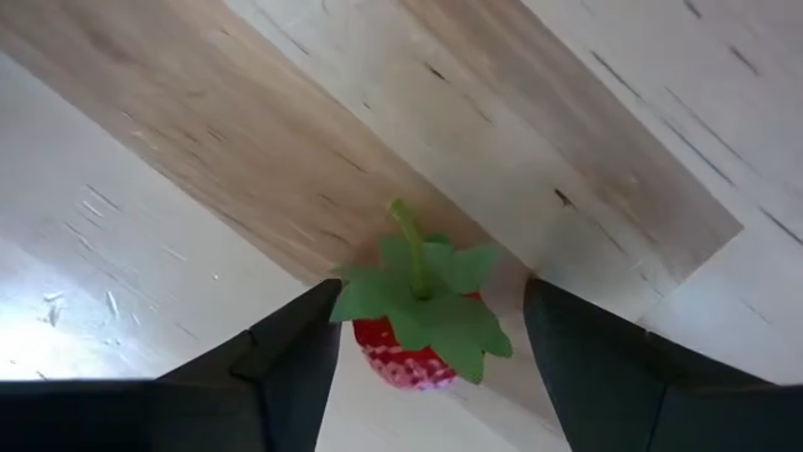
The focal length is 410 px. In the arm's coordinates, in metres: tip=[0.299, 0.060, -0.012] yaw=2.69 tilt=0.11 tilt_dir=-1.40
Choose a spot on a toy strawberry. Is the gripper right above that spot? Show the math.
Toy strawberry: pixel (420, 319)
Going straight down, the gripper lands at: (442, 300)
Gap right in the image ≈ -0.005 m
Gap up in the image ≈ 0.005 m (measured in the arm's xy plane; from this camera angle, the point appears below the landing spot)
Image right, in the arm's axes = (cos(yaw), sin(yaw)) = (cos(2.69), sin(2.69)) = (-0.900, 0.436)
Image up, in the arm's axes = (-sin(yaw), cos(yaw)) = (-0.436, -0.900)
Move = gap right × image right + gap up × image up = -0.005 × (-0.900, 0.436) + 0.005 × (-0.436, -0.900) = (0.002, -0.007) m
New position = tip + move = (0.299, 0.060) + (0.002, -0.007) = (0.301, 0.053) m
Length of the move = √(0.002² + (-0.007)²) = 0.007 m
Lined up (within 0.02 m)? 0.007 < 0.02, so yes
